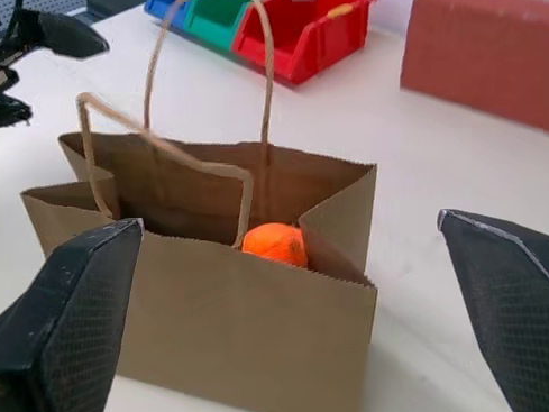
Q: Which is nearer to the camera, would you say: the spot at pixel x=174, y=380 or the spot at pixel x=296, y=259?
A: the spot at pixel x=296, y=259
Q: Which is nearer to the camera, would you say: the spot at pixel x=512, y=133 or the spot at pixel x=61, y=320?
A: the spot at pixel x=61, y=320
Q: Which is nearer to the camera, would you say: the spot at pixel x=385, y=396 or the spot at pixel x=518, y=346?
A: the spot at pixel x=518, y=346
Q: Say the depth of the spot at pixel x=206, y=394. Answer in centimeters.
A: 29.6 centimetres
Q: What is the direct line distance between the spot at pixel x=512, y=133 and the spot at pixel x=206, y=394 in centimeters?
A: 41.7 centimetres
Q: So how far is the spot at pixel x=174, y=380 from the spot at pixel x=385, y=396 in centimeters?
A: 13.7 centimetres
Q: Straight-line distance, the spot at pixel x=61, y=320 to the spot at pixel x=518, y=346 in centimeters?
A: 7.3 centimetres
